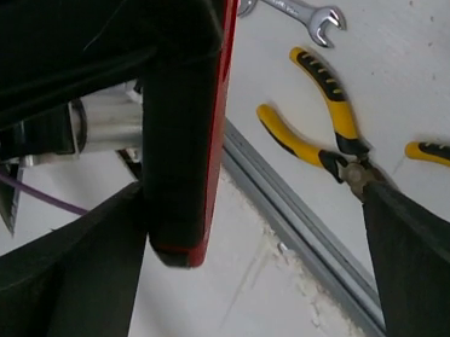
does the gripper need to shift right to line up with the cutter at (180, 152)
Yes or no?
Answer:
no
